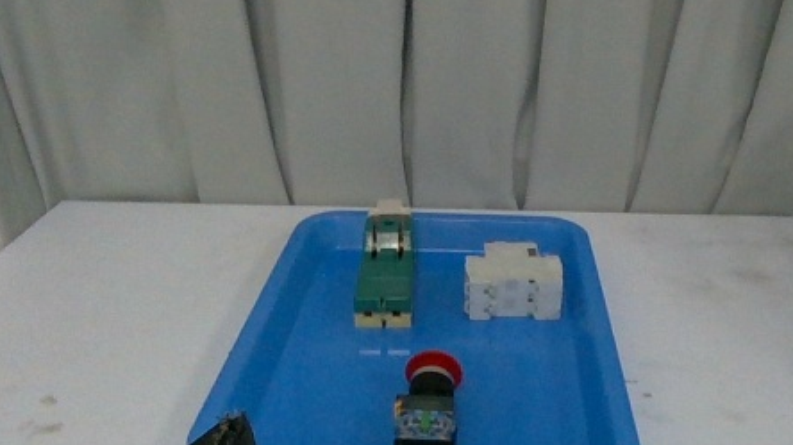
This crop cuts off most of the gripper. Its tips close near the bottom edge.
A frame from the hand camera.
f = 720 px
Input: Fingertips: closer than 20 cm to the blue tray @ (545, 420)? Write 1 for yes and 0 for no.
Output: 0
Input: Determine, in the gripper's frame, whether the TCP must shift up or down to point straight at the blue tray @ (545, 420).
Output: down
